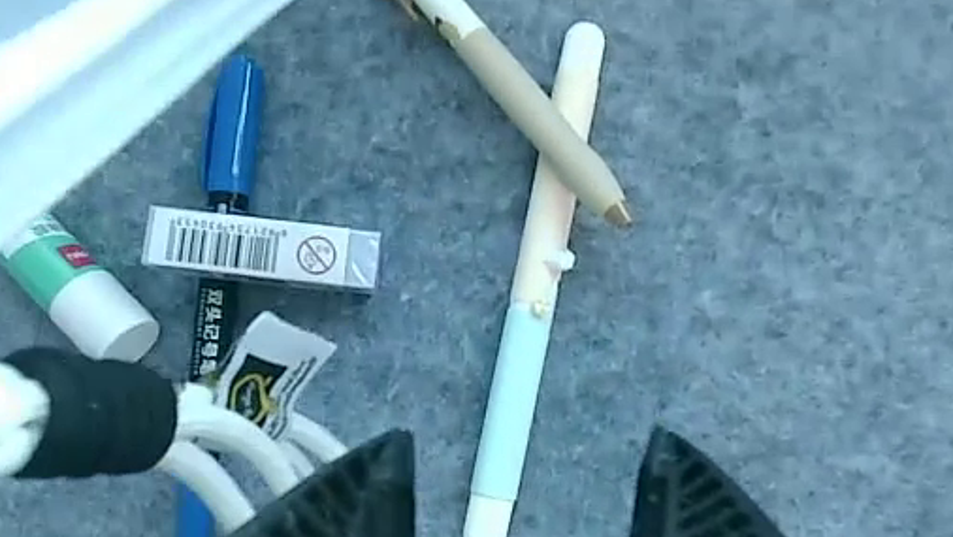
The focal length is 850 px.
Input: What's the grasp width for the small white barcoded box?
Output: About 1.6 cm.
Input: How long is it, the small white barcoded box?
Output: About 5.9 cm.
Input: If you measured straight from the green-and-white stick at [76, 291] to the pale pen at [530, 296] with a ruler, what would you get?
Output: About 12.6 cm.
